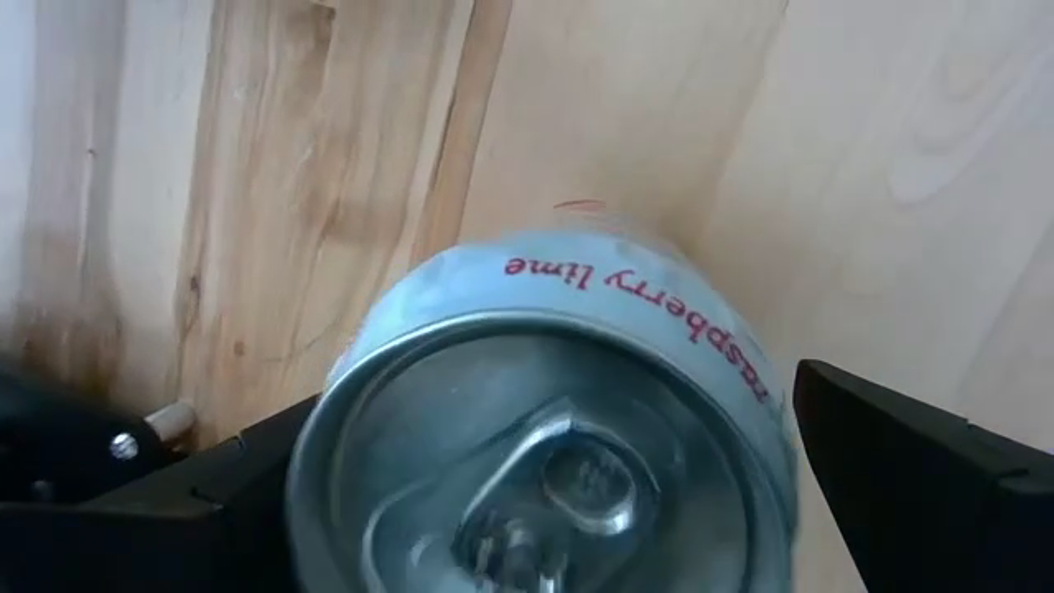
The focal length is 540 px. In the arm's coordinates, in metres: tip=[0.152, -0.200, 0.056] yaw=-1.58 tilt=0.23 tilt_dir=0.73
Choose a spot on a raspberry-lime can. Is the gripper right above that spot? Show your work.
Raspberry-lime can: at (552, 430)
Spot straight below the gripper: (579, 394)
Offset right in the image ≈ 0.000 m
Offset up in the image ≈ 0.010 m, ignoring height (the point only appears below the landing spot because of the viewpoint)
Image right, in the arm's axes = (cos(yaw), sin(yaw)) = (cos(-1.58), sin(-1.58)) = (-0.009, -1.000)
Image up, in the arm's axes = (-sin(yaw), cos(yaw)) = (1.000, -0.009)
Move = offset right × image right + offset up × image up = 0.000 × (-0.009, -1.000) + 0.010 × (1.000, -0.009) = (0.010, 0.000) m
Target = tip + move = (0.152, -0.200) + (0.010, 0.000) = (0.162, -0.200) m
Length of the move = √(0.010² + 0.000²) = 0.010 m
Lined up (within 0.02 m)? 0.010 < 0.02, so yes
